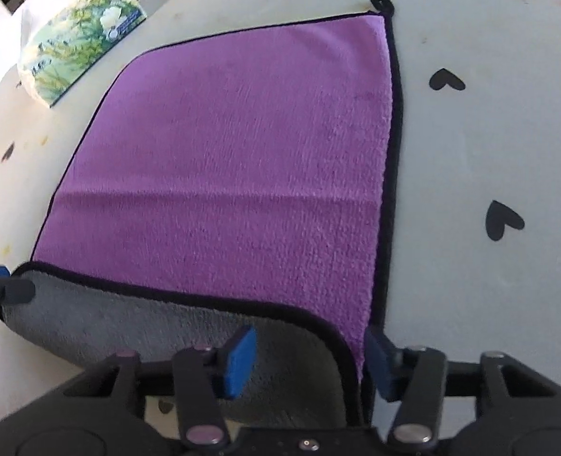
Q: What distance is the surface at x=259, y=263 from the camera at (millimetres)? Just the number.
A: 197
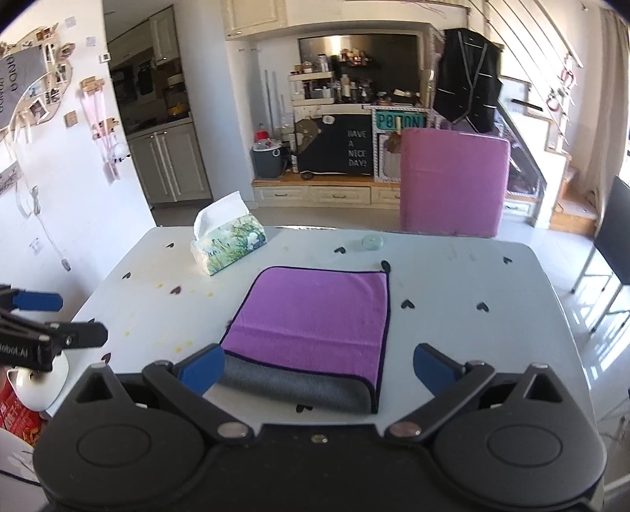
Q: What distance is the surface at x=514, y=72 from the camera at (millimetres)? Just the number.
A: 1286
